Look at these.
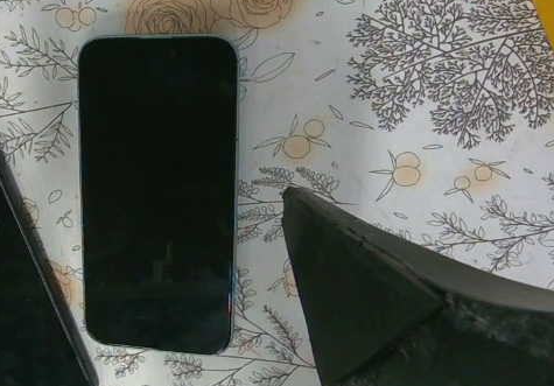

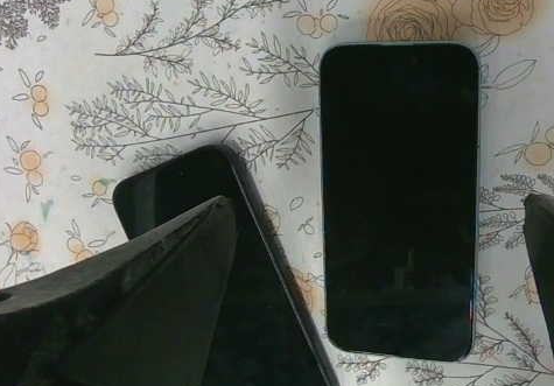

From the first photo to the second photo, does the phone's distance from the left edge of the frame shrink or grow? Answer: grow
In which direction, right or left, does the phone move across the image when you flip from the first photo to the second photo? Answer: right
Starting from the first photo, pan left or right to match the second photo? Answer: left
